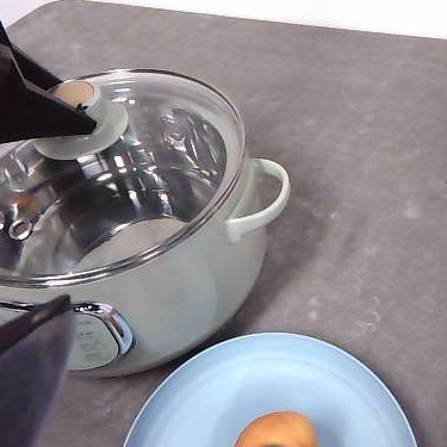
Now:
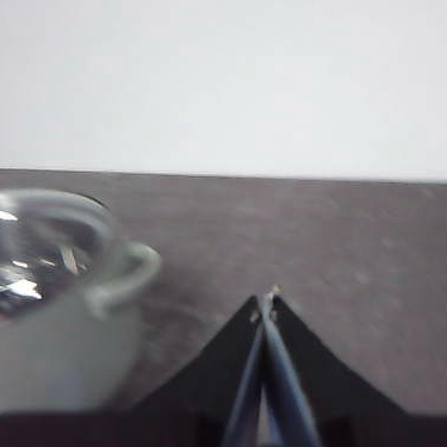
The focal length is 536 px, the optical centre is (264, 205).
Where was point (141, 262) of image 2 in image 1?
[271, 178]
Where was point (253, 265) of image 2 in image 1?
[367, 152]
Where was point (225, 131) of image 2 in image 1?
out of view
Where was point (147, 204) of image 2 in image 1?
[249, 62]
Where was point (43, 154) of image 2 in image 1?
out of view
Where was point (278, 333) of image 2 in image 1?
on the gripper
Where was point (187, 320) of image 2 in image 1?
[302, 213]
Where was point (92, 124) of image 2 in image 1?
out of view
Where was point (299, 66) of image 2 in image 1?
out of view
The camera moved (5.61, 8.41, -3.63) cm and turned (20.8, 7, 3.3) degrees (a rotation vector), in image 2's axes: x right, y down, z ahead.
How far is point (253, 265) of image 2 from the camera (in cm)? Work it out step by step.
Same point in image 1: (367, 152)
Lens distortion: small
Without the rotation = (367, 152) rotated by (-20.8, -7, -3.3) degrees = (304, 345)
Parallax in y = 345 − 265 = 80 px
Pixels from centre = 345 − 205 = 140 px
Depth = (focal length × move down − pixels from centre × move ahead) ÷ parallax = (536 × 8.41 − 140 × (-3.63)) ÷ 80 = (4507.76 − (-508.2)) ÷ 80 = 5015.96 ÷ 80 = 62.7 cm
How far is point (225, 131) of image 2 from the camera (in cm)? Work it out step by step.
Same point in image 1: out of view, so can't triangulate
Depth ≈ 85.4 cm
